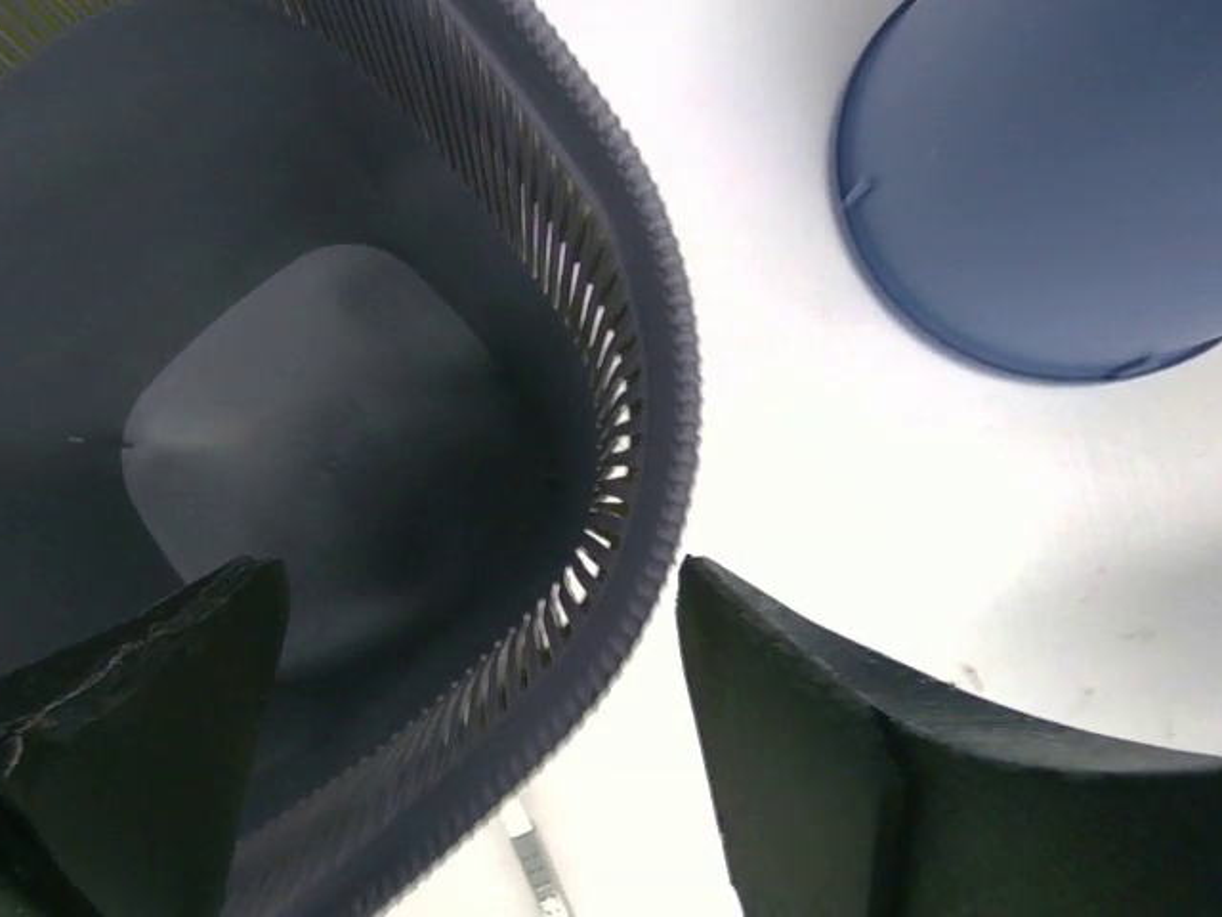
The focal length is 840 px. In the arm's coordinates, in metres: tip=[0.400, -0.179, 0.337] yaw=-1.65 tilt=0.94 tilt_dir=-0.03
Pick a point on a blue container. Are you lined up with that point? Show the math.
Blue container: pixel (1060, 144)
Going straight down, the gripper lands at: (522, 544)
Gap right in the image ≈ 0.202 m
Gap up in the image ≈ 0.150 m
Image right, in the arm's axes = (cos(yaw), sin(yaw)) = (cos(-1.65), sin(-1.65)) = (-0.079, -0.997)
Image up, in the arm's axes = (-sin(yaw), cos(yaw)) = (0.997, -0.079)
Move = gap right * image right + gap up * image up = 0.202 * (-0.079, -0.997) + 0.150 * (0.997, -0.079) = (0.134, -0.213) m
New position = tip + move = (0.400, -0.179) + (0.134, -0.213) = (0.534, -0.392) m
Distance to move = sqrt(0.134^2 + (-0.213)^2) = 0.252 m
Lined up (within 0.02 m)? 0.252 >= 0.02, so no
